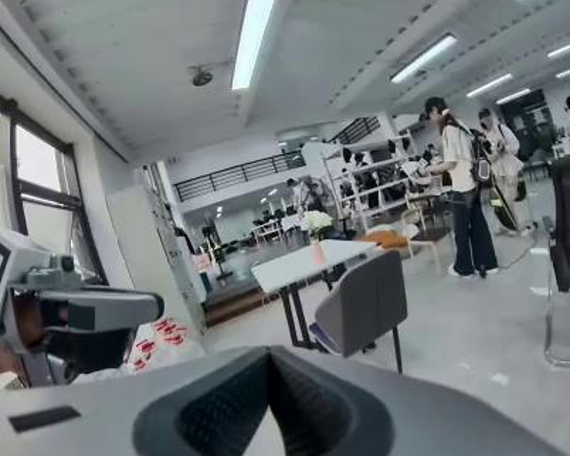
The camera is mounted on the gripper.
<question>ok so the point at column 274, row 275 and the point at column 141, row 65, which one is further away from the camera in this shot</question>
<answer>point at column 141, row 65</answer>
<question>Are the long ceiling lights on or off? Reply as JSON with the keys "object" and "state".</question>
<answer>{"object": "ceiling lights", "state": "on"}</answer>
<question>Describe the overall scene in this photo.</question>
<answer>This is a large, bright indoor space with strip lights on the ceiling and windows on the left. A small table with a chair stands in the middle, and several people are standing further back near shelves. Part of a gripper fills the bottom of the view.</answer>
<question>Does the chair located at column 366, row 299 lie beyond 1.5 meters of the camera?</question>
<answer>no</answer>
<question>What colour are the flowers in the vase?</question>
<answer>The flowers are white.</answer>
<question>I need to know if the point at column 185, row 181 is closer than 2 meters to the camera.</question>
<answer>no</answer>
<question>Which is further off, the point at column 221, row 166 or the point at column 158, row 145?</question>
<answer>point at column 221, row 166</answer>
